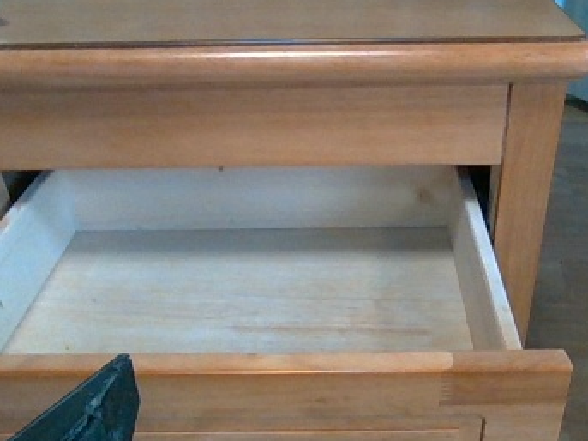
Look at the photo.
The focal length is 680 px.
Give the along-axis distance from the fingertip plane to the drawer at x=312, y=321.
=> 0.321 m
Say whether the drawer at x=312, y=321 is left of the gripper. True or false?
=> true
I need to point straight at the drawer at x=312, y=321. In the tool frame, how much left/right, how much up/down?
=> 0.038 m left; 0.247 m down
